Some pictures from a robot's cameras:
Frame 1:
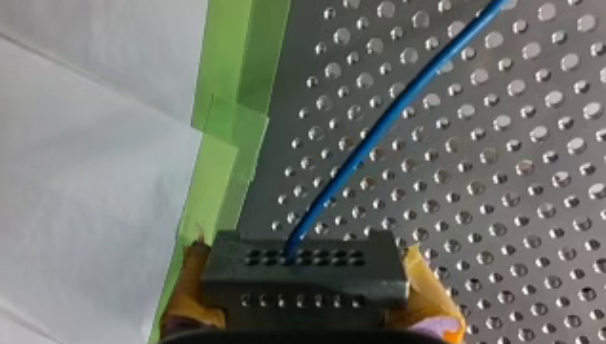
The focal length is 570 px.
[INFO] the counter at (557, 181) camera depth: 12.8 inches.
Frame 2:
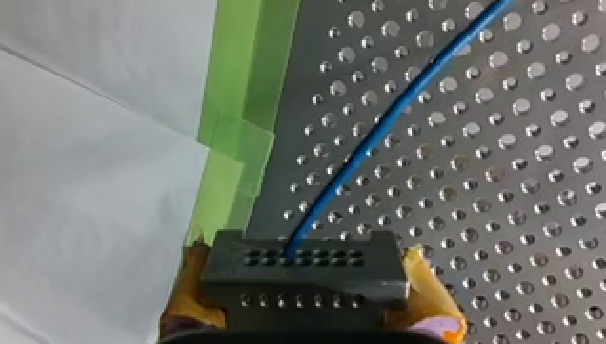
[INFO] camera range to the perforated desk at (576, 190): 12.5 inches.
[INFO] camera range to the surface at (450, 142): 13.1 inches.
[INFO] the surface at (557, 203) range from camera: 12.7 inches.
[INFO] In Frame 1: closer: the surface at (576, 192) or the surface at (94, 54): The surface at (576, 192).
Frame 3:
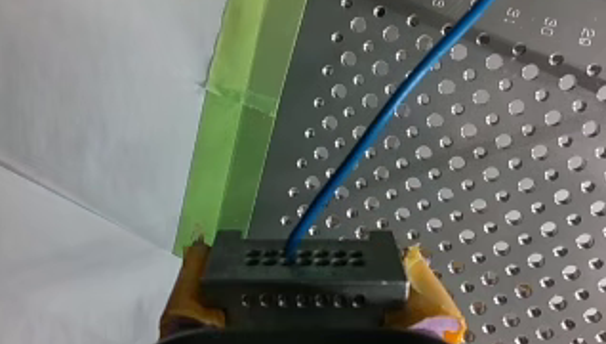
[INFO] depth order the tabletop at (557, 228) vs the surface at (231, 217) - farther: The surface at (231, 217).
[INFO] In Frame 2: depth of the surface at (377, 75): 13.0 inches.
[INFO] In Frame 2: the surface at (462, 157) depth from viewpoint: 13.1 inches.
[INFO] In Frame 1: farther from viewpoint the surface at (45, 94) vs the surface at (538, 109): The surface at (45, 94).
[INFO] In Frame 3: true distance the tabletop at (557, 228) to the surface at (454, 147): 2.9 inches.
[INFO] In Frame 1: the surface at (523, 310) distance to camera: 13.8 inches.
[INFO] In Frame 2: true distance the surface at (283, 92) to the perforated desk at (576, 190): 6.9 inches.
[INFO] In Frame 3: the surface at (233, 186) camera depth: 15.0 inches.
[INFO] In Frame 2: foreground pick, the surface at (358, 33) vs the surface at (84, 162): The surface at (358, 33).
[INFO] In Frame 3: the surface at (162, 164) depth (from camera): 15.5 inches.
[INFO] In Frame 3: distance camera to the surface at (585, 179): 12.7 inches.
